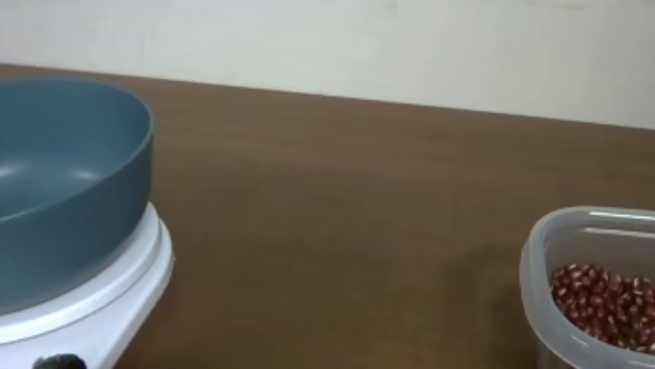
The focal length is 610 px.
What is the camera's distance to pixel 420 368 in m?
0.323

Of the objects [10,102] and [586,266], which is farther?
[10,102]

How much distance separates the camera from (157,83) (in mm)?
663

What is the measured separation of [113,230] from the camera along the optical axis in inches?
12.35

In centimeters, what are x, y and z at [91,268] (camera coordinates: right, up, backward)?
(-11.4, -4.1, -31.2)

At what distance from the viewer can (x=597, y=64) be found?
559 millimetres

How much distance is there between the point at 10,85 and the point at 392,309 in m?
0.267

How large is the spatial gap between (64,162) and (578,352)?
0.320m

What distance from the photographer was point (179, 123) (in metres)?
0.581

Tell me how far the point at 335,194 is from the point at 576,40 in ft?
0.924

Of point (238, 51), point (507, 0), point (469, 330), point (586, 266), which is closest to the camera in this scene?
point (586, 266)

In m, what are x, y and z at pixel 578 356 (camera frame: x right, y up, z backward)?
(0.100, -0.068, -0.235)

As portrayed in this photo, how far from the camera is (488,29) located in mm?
568

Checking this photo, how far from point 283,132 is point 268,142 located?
22 mm

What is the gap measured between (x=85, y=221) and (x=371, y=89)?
38.7 centimetres

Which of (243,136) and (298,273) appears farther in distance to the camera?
(243,136)

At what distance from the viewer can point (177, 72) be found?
670 mm

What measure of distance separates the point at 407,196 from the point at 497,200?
0.070 meters

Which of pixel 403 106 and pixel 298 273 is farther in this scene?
pixel 403 106

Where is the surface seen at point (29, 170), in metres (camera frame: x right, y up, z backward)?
(-0.184, 0.009, -0.399)

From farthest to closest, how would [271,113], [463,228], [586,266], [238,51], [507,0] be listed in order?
[238,51] > [271,113] > [507,0] > [463,228] > [586,266]

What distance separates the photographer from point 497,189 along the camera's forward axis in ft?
1.572

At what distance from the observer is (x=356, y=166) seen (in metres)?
0.510
